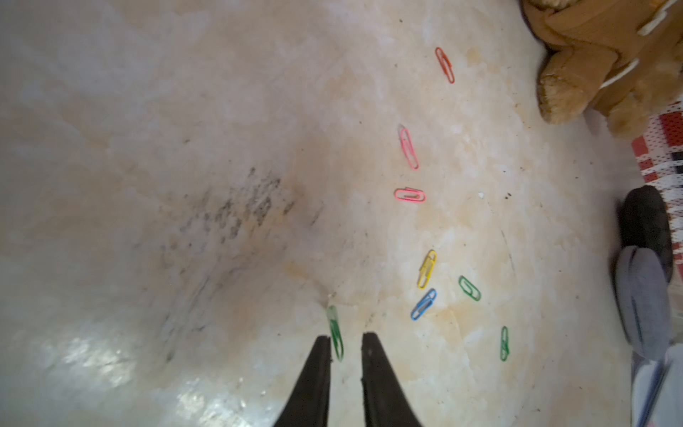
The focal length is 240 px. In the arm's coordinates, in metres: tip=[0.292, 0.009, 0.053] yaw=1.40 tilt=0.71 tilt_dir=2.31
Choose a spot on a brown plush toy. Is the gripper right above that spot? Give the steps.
Brown plush toy: pixel (613, 68)
Spot straight below the gripper: (307, 312)
Gap right in the picture ≈ 0.292 m
Gap up in the picture ≈ 0.190 m
Picture right, in the arm's axes = (cos(yaw), sin(yaw)) = (cos(1.40), sin(1.40)) = (0.170, 0.985)
Picture up, in the arm's axes = (-sin(yaw), cos(yaw)) = (-0.985, 0.170)
Move = gap right × picture right + gap up × picture up = 0.292 × (0.170, 0.985) + 0.190 × (-0.985, 0.170) = (-0.138, 0.320) m
New position = tip + move = (0.292, 0.009) + (-0.138, 0.320) = (0.154, 0.329) m
Distance to move = √((-0.138)² + 0.320²) = 0.348 m
Lined up (within 0.02 m)? 0.348 ≥ 0.02, so no
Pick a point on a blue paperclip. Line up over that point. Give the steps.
Blue paperclip: pixel (425, 303)
Spot straight below the gripper: (307, 312)
Gap right in the picture ≈ 0.088 m
Gap up in the picture ≈ -0.006 m (measured in the arm's xy plane; from this camera angle, the point appears above the landing spot)
Picture right, in the arm's axes = (cos(yaw), sin(yaw)) = (cos(1.40), sin(1.40)) = (0.170, 0.985)
Picture up, in the arm's axes = (-sin(yaw), cos(yaw)) = (-0.985, 0.170)
Move = gap right × picture right + gap up × picture up = 0.088 × (0.170, 0.985) + (-0.006) × (-0.985, 0.170) = (0.021, 0.086) m
New position = tip + move = (0.292, 0.009) + (0.021, 0.086) = (0.313, 0.095) m
Distance to move = √(0.021² + 0.086²) = 0.089 m
Lined up before the move (within 0.02 m)? 0.089 ≥ 0.02, so no
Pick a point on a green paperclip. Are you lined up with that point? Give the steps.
Green paperclip: pixel (333, 317)
Spot straight below the gripper: (307, 312)
Gap right in the picture ≈ 0.016 m
Gap up in the picture ≈ -0.004 m
Picture right, in the arm's axes = (cos(yaw), sin(yaw)) = (cos(1.40), sin(1.40)) = (0.170, 0.985)
Picture up, in the arm's axes = (-sin(yaw), cos(yaw)) = (-0.985, 0.170)
Move = gap right × picture right + gap up × picture up = 0.016 × (0.170, 0.985) + (-0.004) × (-0.985, 0.170) = (0.007, 0.015) m
New position = tip + move = (0.292, 0.009) + (0.007, 0.015) = (0.299, 0.024) m
Distance to move = √(0.007² + 0.015²) = 0.017 m
Lined up (within 0.02 m)? 0.017 < 0.02, so yes
